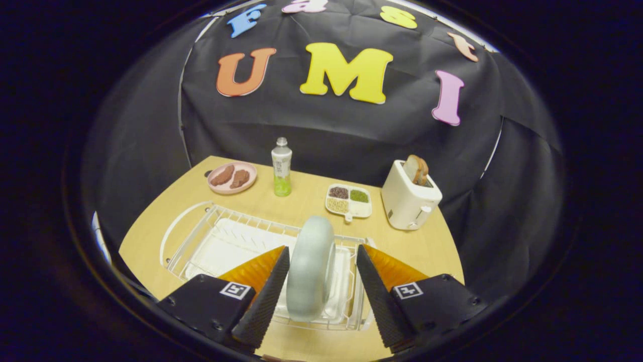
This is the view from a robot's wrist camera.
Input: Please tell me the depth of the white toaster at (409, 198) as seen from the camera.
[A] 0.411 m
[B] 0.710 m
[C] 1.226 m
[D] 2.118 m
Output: A
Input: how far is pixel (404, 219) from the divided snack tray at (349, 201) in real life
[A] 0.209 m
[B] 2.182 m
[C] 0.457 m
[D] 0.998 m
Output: A
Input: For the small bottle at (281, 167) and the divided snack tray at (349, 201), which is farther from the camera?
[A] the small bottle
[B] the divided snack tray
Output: B
